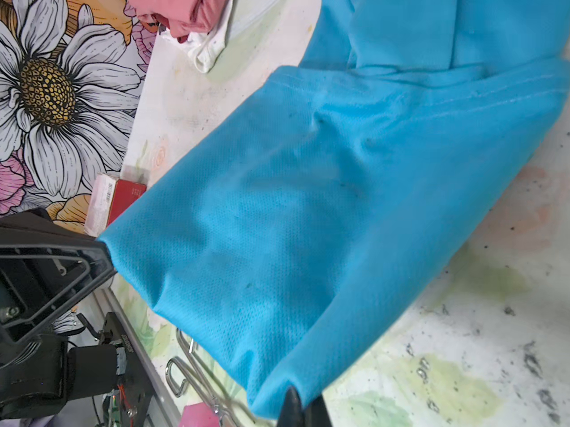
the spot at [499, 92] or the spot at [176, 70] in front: spot at [499, 92]
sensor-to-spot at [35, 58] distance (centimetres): 55.2
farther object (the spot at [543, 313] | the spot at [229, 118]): spot at [229, 118]
